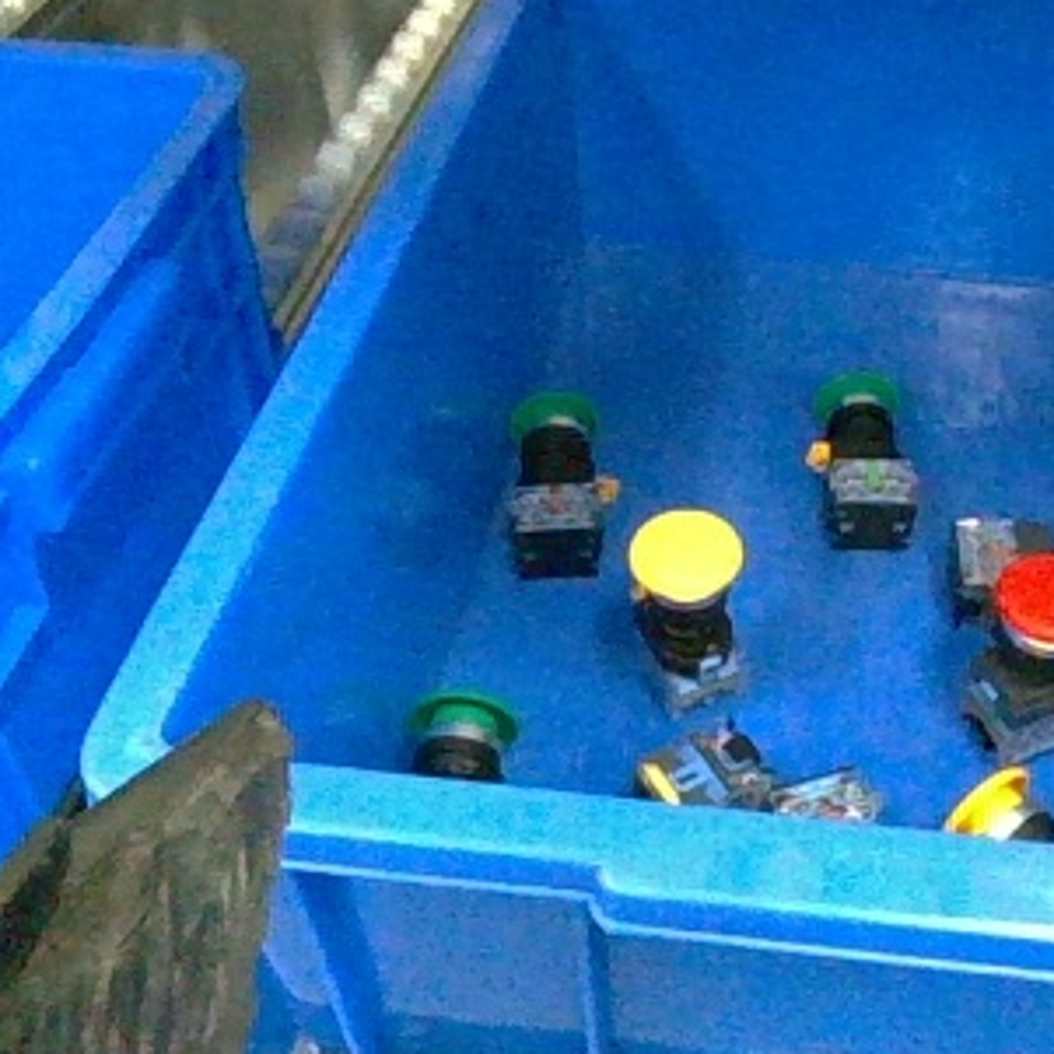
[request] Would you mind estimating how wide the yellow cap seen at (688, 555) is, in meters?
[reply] ~0.041 m.
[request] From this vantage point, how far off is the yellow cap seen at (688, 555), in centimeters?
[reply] ~49.8 cm.
